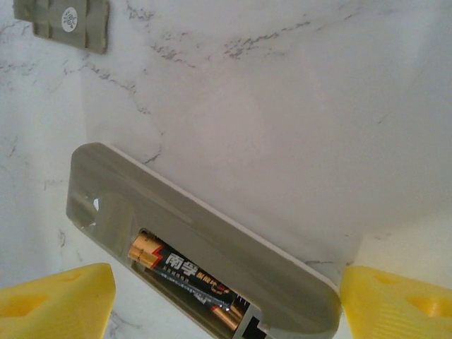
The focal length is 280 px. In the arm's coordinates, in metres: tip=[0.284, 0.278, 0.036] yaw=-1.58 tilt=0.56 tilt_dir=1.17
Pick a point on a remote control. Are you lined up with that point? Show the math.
Remote control: pixel (212, 234)
Where the gripper would land: (231, 275)
Error right in the picture ~ -0.011 m
Error up in the picture ~ 0.011 m
Picture right, in the arm's axes = (cos(yaw), sin(yaw)) = (cos(-1.58), sin(-1.58)) = (-0.009, -1.000)
Picture up, in the arm's axes = (-sin(yaw), cos(yaw)) = (1.000, -0.009)
Move = error right * picture right + error up * picture up = -0.011 * (-0.009, -1.000) + 0.011 * (1.000, -0.009) = (0.011, 0.011) m
New position = tip + move = (0.284, 0.278) + (0.011, 0.011) = (0.295, 0.289) m
Distance to move = sqrt(0.011**2 + 0.011**2) = 0.016 m
Lined up (within 0.02 m)? 0.016 < 0.02, so yes
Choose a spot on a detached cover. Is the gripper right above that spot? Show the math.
Detached cover: pixel (67, 21)
Where the gripper would land: (231, 275)
Error right in the picture ~ -0.101 m
Error up in the picture ~ 0.098 m
Picture right, in the arm's axes = (cos(yaw), sin(yaw)) = (cos(-1.58), sin(-1.58)) = (-0.009, -1.000)
Picture up, in the arm's axes = (-sin(yaw), cos(yaw)) = (1.000, -0.009)
Move = error right * picture right + error up * picture up = -0.101 * (-0.009, -1.000) + 0.098 * (1.000, -0.009) = (0.099, 0.100) m
New position = tip + move = (0.284, 0.278) + (0.099, 0.100) = (0.383, 0.378) m
Distance to move = sqrt(0.099**2 + 0.100**2) = 0.141 m
Lined up (within 0.02 m)? 0.141 >= 0.02, so no
